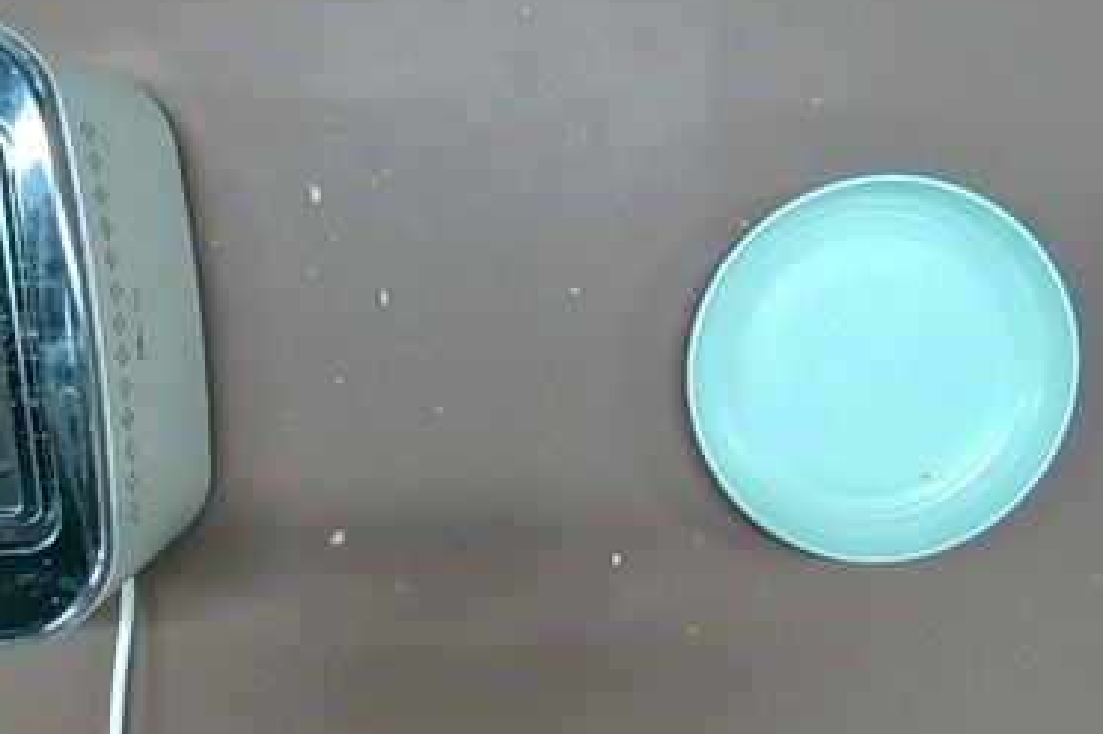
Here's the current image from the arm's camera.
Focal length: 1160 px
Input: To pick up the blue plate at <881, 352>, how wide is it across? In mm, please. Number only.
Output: 198
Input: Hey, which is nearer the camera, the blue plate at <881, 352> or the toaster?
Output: toaster
